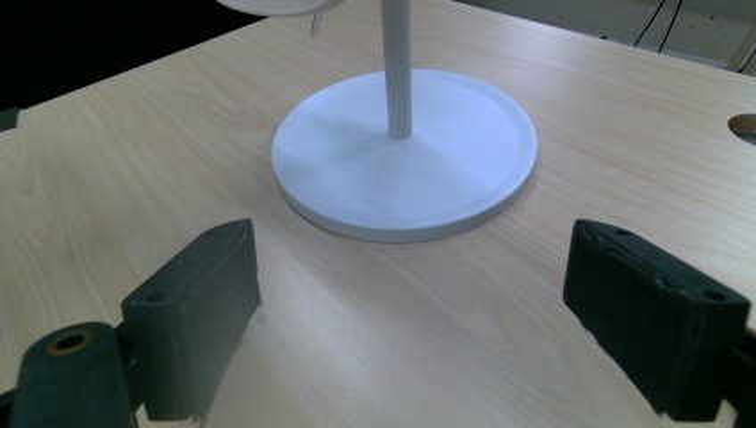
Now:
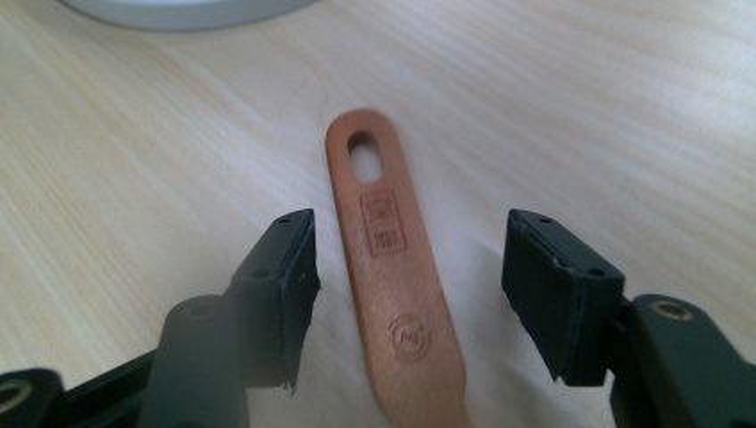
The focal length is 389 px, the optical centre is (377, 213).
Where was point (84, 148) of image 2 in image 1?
[335, 327]
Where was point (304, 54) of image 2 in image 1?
[475, 266]
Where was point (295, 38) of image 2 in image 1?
[467, 254]
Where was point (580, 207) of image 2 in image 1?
hidden
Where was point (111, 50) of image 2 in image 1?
[341, 255]
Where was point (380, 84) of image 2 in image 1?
[534, 292]
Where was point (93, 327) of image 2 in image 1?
out of view
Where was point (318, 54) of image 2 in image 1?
[485, 267]
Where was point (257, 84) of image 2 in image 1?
[447, 287]
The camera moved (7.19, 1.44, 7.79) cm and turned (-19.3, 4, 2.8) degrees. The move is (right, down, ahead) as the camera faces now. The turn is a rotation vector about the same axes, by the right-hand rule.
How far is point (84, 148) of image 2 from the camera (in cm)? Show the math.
Same point in image 1: (335, 327)
Lens distortion: small
Corrected for the turn = (335, 327) rotated by (19.3, -4, -2.8) degrees = (312, 196)
Shift in x = 312 - 84 = 228 px
Pixels from centre = 312 - 377 = -65 px
Depth = (focal length * move right - pixels from centre * move ahead) / shift = (389 * 7.19 - (-65) * 7.79) / 228 = (2796.91 - (-506.35)) / 228 = 3303.26 / 228 = 14.5 cm
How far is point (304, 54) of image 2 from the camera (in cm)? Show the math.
Same point in image 1: (475, 266)
Lens distortion: small
Corrected for the turn = (475, 266) rotated by (19.3, -4, -2.8) degrees = (447, 130)
Shift in x = 447 - 304 = 143 px
Pixels from centre = 447 - 377 = 70 px
Depth = (focal length * move right - pixels from centre * move ahead) / shift = (389 * 7.19 - 70 * 7.79) / 143 = (2796.91 - 545.3) / 143 = 2251.61 / 143 = 15.7 cm
